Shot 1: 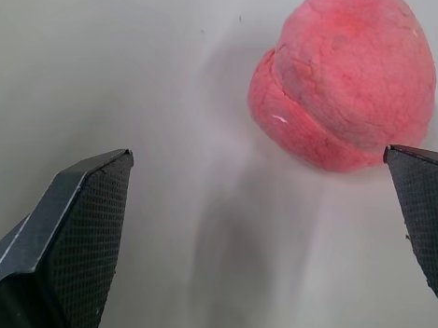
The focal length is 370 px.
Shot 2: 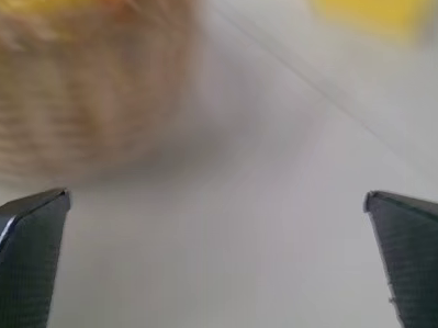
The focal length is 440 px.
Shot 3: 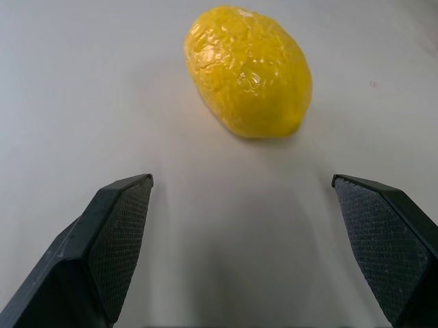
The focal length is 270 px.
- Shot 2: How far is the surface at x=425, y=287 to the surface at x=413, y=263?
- It comes to 0.6 cm.
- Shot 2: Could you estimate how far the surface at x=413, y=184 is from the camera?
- 28.9 cm, roughly.
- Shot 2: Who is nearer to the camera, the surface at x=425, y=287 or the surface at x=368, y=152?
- Closer: the surface at x=425, y=287
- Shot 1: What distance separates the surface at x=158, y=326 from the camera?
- That's 11.7 cm.
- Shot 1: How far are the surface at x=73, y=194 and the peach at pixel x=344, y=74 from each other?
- Straight line: 9.3 cm.
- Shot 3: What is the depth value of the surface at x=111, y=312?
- 6.6 cm or so.
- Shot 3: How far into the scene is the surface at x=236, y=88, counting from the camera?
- The surface at x=236, y=88 sits about 10.8 cm away.
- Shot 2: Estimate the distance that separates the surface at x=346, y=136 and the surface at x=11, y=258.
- Somewhere around 26.8 cm.
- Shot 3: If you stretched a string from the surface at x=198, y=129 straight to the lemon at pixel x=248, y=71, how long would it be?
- Best guess: 4.0 cm.
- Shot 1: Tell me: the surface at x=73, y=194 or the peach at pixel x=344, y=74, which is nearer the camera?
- The surface at x=73, y=194 is nearer.
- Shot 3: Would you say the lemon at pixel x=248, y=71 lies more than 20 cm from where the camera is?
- no
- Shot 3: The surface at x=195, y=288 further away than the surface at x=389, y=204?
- yes
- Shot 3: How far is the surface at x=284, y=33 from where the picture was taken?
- 11.5 cm, roughly.
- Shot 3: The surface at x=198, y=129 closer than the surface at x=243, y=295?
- no
